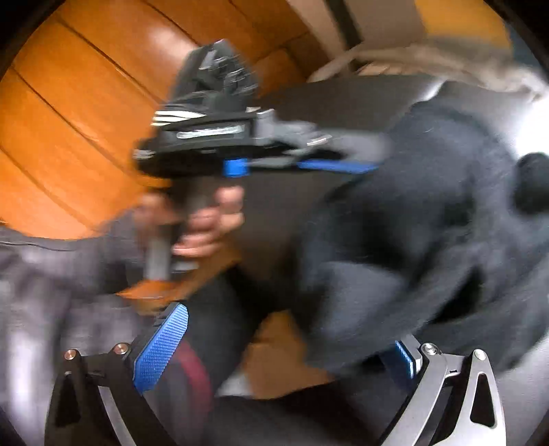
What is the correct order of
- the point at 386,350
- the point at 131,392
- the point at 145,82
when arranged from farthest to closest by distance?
1. the point at 145,82
2. the point at 386,350
3. the point at 131,392

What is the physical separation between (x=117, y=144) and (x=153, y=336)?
3.501ft

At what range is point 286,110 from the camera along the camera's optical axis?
0.48m

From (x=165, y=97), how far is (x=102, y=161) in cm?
43.3

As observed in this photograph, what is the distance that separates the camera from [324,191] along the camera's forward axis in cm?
22.9

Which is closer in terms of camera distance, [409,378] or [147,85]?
[409,378]

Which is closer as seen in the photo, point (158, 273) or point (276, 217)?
point (158, 273)

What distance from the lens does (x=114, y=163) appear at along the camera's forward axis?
76.0 cm

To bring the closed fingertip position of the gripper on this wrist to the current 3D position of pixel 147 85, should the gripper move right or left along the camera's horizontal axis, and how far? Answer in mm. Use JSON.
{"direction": "left", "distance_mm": 587}

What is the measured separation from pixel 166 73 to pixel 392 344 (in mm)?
1155

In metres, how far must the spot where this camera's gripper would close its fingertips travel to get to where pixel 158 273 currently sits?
0.12

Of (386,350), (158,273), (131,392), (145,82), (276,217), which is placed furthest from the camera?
(145,82)

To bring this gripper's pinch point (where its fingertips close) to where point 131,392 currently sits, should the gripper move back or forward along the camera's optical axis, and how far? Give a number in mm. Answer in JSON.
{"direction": "back", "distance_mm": 88}

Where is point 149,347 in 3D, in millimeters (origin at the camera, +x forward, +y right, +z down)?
(67, -51, 45)

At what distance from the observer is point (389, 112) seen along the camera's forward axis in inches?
10.13

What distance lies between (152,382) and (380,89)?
1.653ft

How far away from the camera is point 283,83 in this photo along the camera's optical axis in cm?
101.8

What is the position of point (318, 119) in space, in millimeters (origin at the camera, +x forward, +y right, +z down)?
(360, 88, -233)

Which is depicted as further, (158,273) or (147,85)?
(147,85)

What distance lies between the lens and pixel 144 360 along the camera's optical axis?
0.198 ft

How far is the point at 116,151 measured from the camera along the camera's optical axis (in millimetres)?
740

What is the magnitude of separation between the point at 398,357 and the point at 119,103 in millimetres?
1165

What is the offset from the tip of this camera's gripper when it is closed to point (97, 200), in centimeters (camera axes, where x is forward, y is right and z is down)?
(66.1, -91.0, -23.2)

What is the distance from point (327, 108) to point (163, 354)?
1.513 ft

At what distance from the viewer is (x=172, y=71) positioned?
67.3 centimetres

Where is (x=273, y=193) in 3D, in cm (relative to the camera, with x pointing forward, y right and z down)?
(28.3, 0.0, -6.1)

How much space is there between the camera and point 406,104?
0.24m
